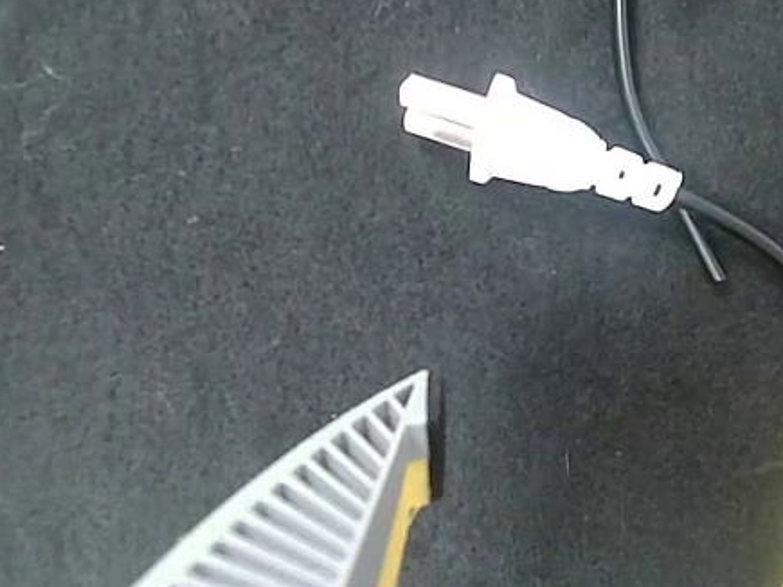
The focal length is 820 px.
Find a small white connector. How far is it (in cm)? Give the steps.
Location: (517, 137)
Edge pixels: (405, 81), (620, 201)
Apparent size = sqrt((620 - 405)^2 + (201 - 81)^2) = 246 px
Physical size: about 4.6 cm
Distance from the camera = focal length * physical size / apparent size = 820 * 4.6 / 246 = 15.3 cm
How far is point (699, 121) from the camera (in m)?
0.165
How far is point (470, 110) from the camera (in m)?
0.148
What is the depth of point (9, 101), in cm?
16.9
